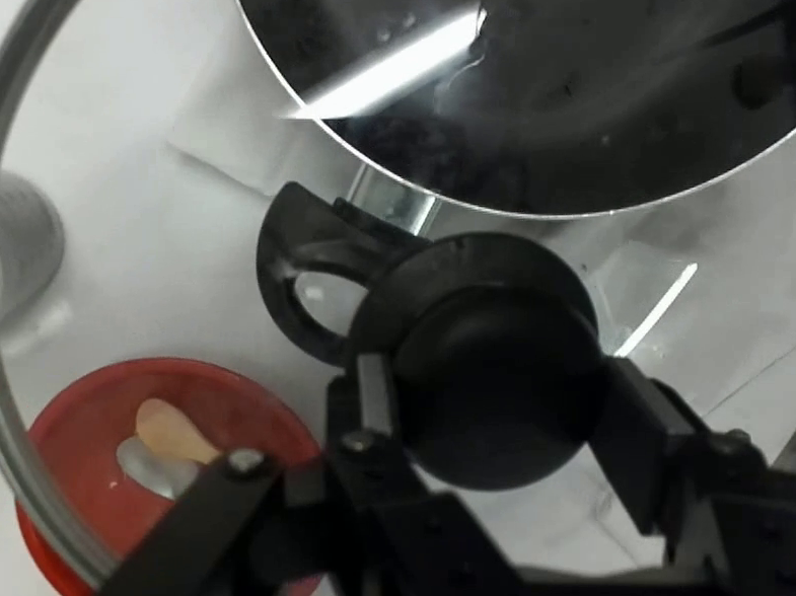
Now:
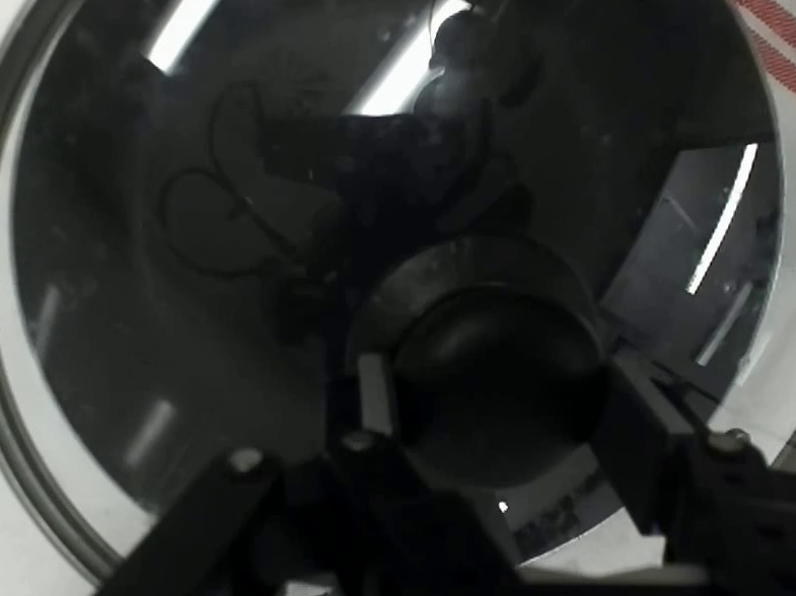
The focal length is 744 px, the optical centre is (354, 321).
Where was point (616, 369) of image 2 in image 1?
on the gripper
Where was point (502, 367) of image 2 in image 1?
moved
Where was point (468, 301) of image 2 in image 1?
moved
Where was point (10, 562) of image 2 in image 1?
[50, 137]
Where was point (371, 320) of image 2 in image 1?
moved
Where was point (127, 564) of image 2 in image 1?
on the gripper
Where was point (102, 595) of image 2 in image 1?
on the gripper
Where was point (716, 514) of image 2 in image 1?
on the gripper
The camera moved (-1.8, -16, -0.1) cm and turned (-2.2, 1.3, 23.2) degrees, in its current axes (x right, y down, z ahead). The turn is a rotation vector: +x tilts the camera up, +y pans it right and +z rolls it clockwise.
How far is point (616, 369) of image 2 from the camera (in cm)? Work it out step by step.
In image 1: it moves with the camera, so can't triangulate
Depth ≈ 15.7 cm
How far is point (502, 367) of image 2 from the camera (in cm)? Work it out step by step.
In image 1: it moved, so can't triangulate
Depth ≈ 15.2 cm
